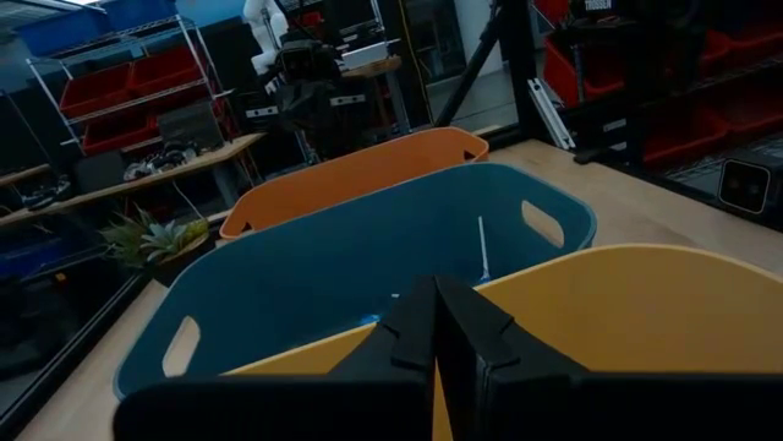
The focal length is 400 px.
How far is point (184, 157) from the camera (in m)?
2.600
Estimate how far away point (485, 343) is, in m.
0.067
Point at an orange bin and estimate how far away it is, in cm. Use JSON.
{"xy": [431, 151], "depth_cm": 54.0}
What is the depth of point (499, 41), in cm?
73.1
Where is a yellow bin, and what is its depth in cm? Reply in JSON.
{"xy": [642, 308], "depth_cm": 18.5}
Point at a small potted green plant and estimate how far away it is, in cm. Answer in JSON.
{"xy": [151, 245], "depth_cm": 52.7}
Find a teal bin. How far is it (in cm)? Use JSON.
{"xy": [297, 282], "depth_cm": 36.3}
